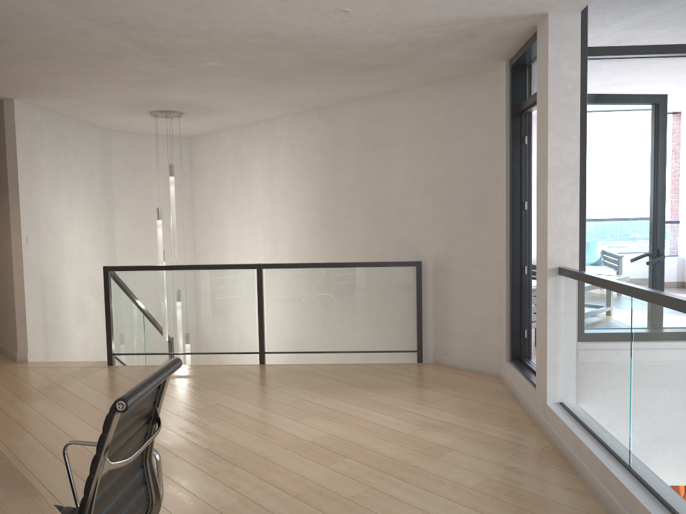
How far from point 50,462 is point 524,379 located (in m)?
3.27

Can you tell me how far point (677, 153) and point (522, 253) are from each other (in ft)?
4.53

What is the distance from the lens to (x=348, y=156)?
6.54 m

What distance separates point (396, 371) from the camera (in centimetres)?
554

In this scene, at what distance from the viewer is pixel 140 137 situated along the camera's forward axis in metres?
8.55

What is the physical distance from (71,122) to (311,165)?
2.96 meters

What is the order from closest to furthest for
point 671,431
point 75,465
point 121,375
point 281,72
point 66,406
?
point 671,431 < point 75,465 < point 66,406 < point 281,72 < point 121,375

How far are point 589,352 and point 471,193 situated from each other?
2.32 m

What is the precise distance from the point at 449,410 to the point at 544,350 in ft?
2.92

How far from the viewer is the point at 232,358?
8.57 m

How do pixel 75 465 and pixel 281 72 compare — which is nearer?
pixel 75 465

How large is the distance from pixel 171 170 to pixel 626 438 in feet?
18.1

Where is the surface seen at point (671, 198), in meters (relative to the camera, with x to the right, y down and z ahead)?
(2.17, -0.39, 3.93)

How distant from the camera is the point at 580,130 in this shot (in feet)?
12.5

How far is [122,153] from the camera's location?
8.38 m

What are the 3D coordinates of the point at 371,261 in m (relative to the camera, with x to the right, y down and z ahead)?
(0.31, 0.05, 6.38)

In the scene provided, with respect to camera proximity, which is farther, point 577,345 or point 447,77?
point 447,77

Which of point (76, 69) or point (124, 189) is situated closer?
point (76, 69)

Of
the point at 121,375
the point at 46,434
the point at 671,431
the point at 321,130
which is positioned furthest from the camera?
the point at 321,130

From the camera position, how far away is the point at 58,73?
16.5ft

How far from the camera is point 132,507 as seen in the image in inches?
74.0

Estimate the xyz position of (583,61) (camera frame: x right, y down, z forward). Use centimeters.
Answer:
(152, -124, 377)

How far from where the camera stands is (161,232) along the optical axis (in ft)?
22.8
